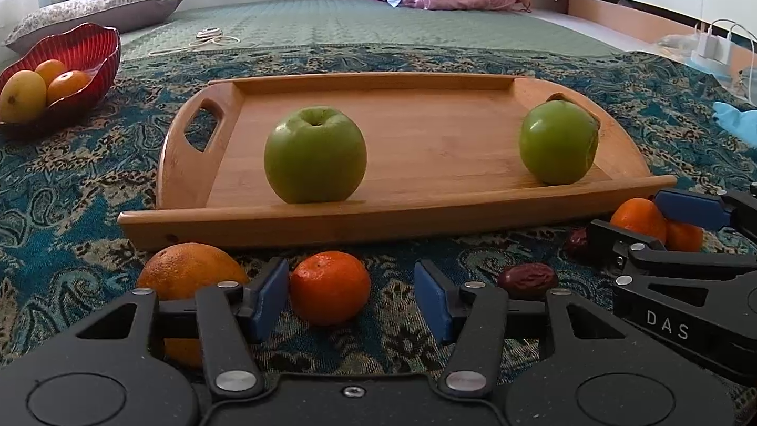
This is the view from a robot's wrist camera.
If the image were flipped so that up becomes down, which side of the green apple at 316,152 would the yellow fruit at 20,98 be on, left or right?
left
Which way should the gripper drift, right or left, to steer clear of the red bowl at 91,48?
right
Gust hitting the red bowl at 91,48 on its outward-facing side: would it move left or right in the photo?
right
